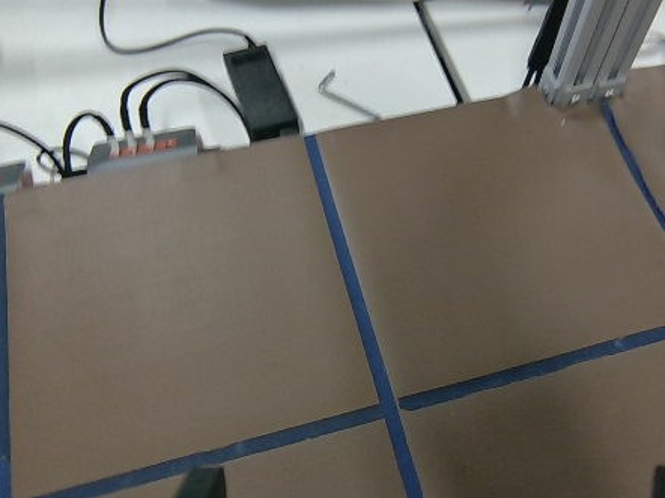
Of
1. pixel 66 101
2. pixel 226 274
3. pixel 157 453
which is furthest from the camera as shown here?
pixel 66 101

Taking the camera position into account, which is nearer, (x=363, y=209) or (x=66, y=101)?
(x=363, y=209)

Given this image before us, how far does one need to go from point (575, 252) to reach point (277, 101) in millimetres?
275

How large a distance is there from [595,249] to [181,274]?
29.9 centimetres

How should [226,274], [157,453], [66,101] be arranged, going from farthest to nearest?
[66,101] → [226,274] → [157,453]

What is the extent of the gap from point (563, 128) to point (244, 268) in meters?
0.274

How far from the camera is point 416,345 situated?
475 mm

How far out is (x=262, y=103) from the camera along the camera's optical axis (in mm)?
595

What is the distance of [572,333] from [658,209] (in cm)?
12.6

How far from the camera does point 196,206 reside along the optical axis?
0.524m

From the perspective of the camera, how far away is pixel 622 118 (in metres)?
0.547

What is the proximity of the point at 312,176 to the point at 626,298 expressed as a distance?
0.811 feet

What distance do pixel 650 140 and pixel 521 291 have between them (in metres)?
0.175

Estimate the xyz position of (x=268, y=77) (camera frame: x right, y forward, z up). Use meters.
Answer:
(-0.055, 0.608, 0.149)

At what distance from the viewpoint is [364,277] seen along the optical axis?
19.56 inches

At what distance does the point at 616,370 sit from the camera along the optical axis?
46.3 cm

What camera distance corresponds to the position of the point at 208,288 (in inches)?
19.58

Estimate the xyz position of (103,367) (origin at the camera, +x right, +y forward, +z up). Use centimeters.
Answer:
(-15.0, 47.7, -7.8)

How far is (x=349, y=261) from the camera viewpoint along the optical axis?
1.650 feet

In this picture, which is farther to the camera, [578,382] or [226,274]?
[226,274]

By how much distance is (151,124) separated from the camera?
625 millimetres

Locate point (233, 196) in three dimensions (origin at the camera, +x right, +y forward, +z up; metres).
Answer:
(-0.073, 0.527, 0.039)
